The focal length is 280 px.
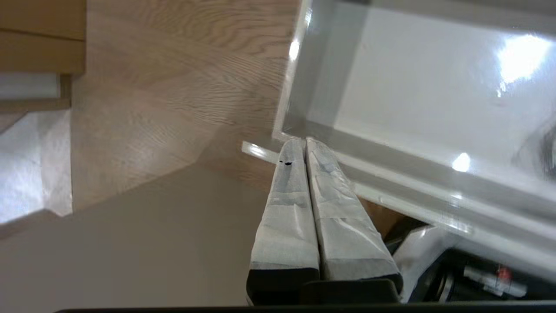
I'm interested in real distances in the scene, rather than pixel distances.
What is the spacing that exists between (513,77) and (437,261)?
477mm

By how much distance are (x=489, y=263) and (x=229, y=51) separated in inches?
40.68

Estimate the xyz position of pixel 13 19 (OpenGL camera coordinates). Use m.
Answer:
(-1.064, 0.574, -1.149)

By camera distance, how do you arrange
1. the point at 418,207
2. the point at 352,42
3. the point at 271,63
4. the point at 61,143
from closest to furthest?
1. the point at 418,207
2. the point at 352,42
3. the point at 271,63
4. the point at 61,143

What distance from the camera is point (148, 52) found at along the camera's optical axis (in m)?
1.24

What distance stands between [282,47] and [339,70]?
0.48 meters

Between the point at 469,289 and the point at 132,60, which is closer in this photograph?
the point at 469,289

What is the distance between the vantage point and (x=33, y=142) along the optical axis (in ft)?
5.72

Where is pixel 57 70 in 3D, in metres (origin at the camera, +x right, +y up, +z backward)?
(-1.045, 0.435, -1.342)

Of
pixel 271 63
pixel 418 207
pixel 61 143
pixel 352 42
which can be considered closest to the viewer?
pixel 418 207

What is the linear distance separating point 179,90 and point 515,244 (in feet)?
3.93

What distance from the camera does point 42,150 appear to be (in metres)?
1.73

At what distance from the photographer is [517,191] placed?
0.50 metres

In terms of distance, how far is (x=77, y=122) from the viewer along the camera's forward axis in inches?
60.55

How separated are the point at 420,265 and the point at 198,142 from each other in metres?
0.95

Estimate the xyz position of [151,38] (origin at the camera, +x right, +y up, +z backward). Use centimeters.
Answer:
(-53.5, 52.7, -120.6)

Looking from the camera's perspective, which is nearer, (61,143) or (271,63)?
(271,63)

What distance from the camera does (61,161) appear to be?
5.526 feet

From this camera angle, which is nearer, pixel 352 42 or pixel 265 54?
pixel 352 42

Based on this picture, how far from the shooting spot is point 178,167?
1.33 meters

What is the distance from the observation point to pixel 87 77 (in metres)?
1.42

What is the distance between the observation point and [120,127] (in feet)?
4.64

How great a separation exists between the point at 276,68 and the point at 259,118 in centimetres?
19.7
